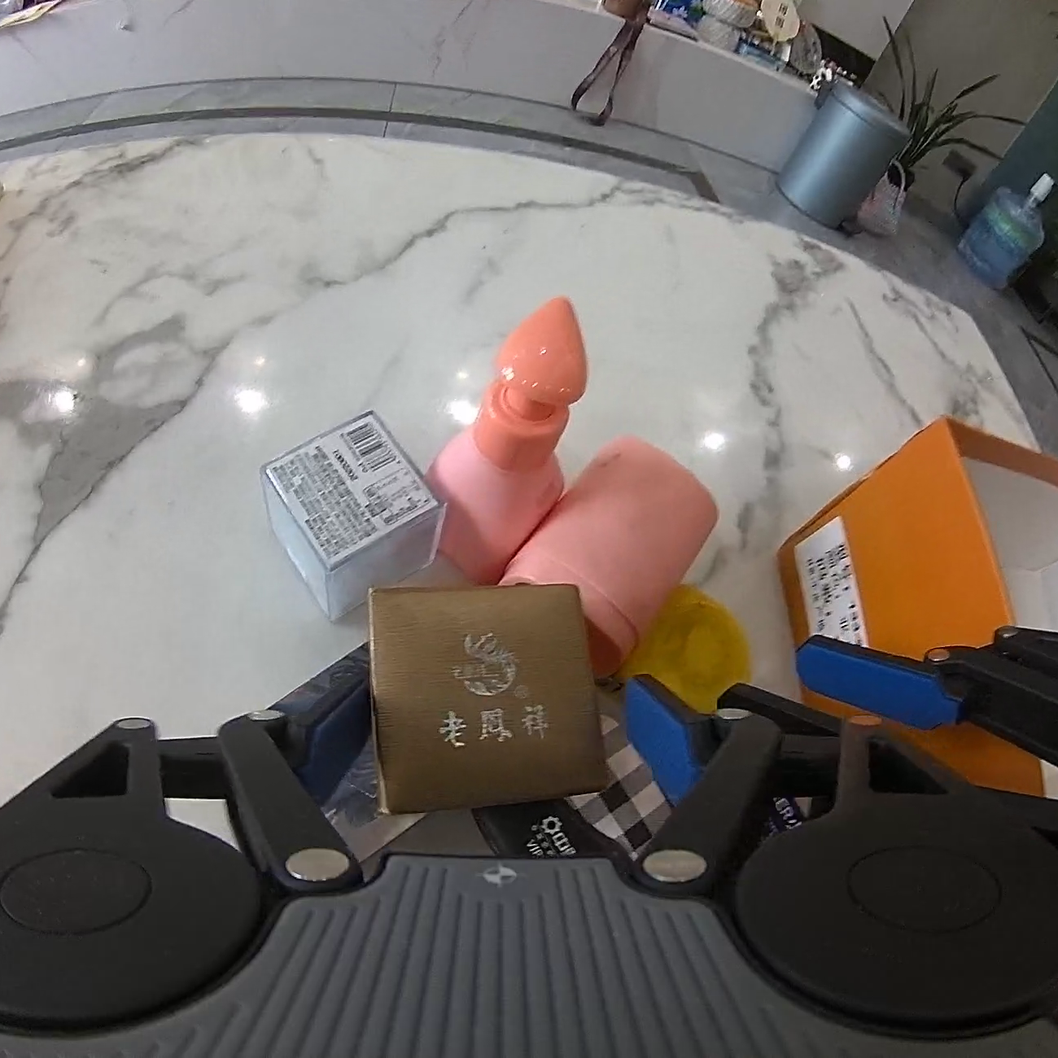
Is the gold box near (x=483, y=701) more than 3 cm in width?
yes
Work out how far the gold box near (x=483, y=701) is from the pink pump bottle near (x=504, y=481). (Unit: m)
about 0.076 m
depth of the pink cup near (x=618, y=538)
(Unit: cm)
about 19.3 cm
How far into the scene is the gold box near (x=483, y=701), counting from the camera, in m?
about 0.138 m
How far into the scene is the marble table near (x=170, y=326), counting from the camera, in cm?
about 25.5 cm
